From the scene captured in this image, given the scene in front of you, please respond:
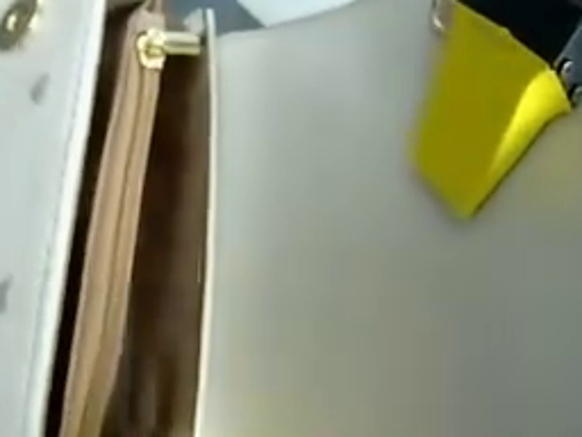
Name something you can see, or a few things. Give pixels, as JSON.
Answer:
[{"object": "gold clasp", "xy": [169, 48]}]

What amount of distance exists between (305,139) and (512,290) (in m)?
0.070

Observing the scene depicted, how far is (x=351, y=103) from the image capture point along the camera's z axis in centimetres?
13.2

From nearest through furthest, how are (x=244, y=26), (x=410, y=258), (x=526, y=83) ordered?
(x=526, y=83), (x=410, y=258), (x=244, y=26)

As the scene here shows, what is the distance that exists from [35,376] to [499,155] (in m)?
0.109

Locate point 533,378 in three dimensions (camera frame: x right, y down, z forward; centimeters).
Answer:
(5.5, 3.2, 9.2)

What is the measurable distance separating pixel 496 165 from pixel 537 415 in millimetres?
53

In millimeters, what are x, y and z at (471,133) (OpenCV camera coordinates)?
(41, -19, 100)

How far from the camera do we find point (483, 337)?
10.2 centimetres

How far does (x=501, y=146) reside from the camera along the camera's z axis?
0.096 meters

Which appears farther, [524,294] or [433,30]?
[433,30]

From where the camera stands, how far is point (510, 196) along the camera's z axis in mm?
104

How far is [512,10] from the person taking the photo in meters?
0.083

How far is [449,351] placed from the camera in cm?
10.6

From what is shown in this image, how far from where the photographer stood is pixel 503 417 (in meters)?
0.094

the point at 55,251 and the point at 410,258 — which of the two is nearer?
the point at 55,251

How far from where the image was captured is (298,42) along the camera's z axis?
0.147m

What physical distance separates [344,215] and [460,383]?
52 mm
